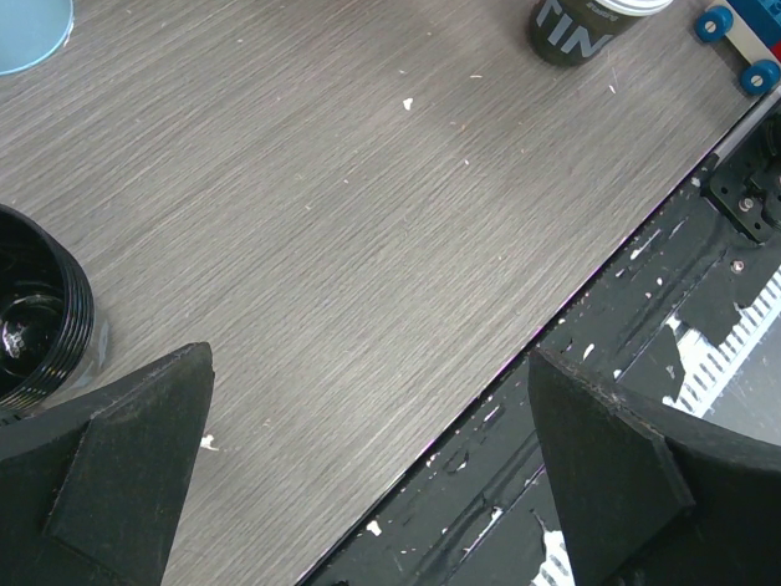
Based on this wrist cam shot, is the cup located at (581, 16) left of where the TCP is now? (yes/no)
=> no
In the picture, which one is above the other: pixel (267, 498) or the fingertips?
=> The fingertips.
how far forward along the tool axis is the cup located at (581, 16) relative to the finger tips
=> 31.0 cm forward.
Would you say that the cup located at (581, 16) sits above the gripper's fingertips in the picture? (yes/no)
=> Yes.
